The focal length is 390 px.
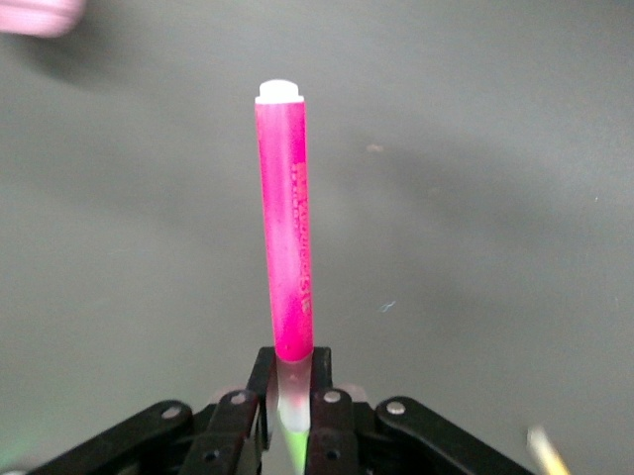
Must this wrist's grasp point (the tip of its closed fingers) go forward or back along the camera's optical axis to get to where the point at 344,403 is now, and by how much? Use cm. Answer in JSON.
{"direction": "back", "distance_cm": 4.8}

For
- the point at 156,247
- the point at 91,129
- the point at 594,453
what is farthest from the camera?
the point at 594,453

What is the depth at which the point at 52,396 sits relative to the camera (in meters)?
0.451

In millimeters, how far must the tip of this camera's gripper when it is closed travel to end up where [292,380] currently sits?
21

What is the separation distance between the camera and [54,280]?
0.372 m

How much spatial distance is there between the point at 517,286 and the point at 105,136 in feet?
1.147

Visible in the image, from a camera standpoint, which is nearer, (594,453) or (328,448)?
(328,448)

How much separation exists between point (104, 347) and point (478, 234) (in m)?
0.385

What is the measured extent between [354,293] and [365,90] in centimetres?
16.4

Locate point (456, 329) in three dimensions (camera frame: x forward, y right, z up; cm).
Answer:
(33.3, 11.8, -7.6)

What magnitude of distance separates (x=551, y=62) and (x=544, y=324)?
203 mm

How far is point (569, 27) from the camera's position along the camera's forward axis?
230 mm

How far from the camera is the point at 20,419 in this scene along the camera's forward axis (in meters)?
0.480

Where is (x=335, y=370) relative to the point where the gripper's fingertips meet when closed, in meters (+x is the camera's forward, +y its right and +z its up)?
(0.208, 0.025, -0.063)

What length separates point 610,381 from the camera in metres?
0.333

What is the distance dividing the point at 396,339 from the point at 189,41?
29.0 cm

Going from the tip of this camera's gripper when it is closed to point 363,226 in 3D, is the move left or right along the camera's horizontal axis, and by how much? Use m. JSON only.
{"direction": "right", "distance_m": 0.044}

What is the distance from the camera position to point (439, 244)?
0.302 metres

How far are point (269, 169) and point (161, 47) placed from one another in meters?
0.211

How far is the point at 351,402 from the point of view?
11.7cm

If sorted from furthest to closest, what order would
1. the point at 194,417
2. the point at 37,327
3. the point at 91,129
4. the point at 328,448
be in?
the point at 37,327
the point at 91,129
the point at 194,417
the point at 328,448

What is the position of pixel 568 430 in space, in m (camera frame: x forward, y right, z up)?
(0.363, 0.237, -0.181)

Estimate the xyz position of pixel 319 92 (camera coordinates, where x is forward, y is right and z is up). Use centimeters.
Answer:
(26.5, 0.0, 10.4)

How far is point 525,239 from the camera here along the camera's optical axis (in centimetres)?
29.1

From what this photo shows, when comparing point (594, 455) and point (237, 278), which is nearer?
point (237, 278)

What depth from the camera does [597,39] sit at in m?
0.230

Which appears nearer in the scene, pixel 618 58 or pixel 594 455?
pixel 618 58
